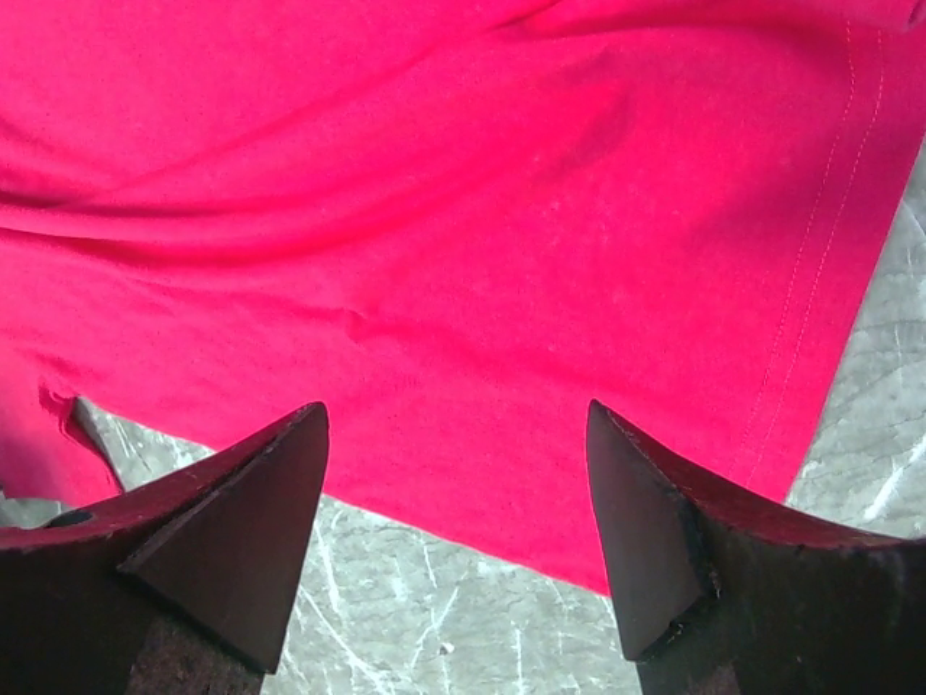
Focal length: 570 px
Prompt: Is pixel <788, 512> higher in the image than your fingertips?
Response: No.

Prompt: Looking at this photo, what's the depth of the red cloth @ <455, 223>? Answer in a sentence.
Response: The camera is 0.226m from the red cloth @ <455, 223>.

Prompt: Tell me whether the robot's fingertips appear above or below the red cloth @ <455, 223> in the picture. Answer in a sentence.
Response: The robot's fingertips appear below the red cloth @ <455, 223> in the picture.

